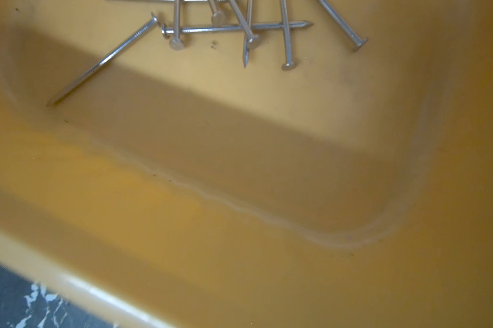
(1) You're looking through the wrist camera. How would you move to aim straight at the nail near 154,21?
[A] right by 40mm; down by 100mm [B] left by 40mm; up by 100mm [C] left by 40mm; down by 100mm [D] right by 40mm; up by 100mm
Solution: [B] left by 40mm; up by 100mm
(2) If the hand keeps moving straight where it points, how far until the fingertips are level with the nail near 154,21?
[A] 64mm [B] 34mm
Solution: [A] 64mm
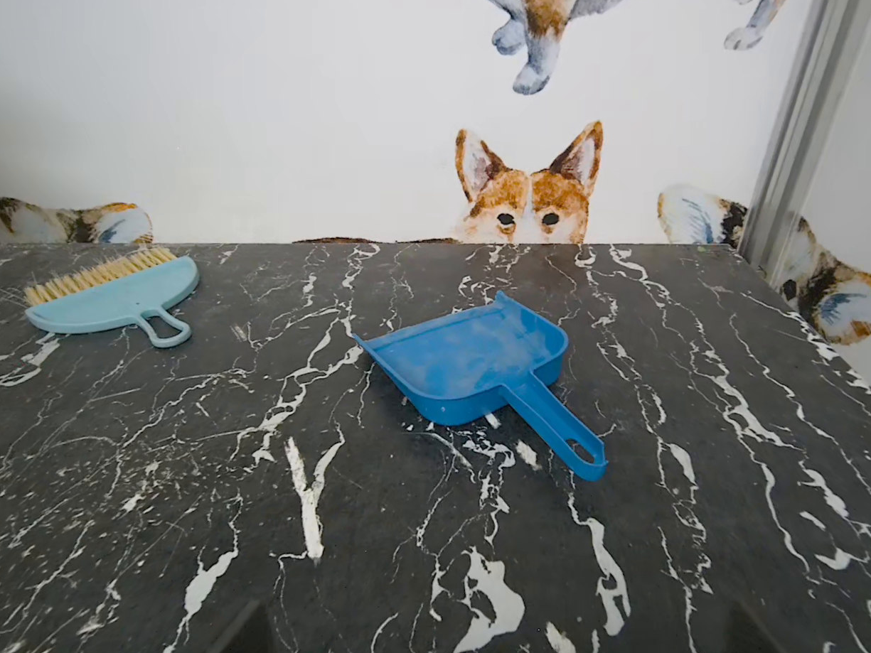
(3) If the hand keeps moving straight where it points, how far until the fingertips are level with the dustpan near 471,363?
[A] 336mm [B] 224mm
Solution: [B] 224mm
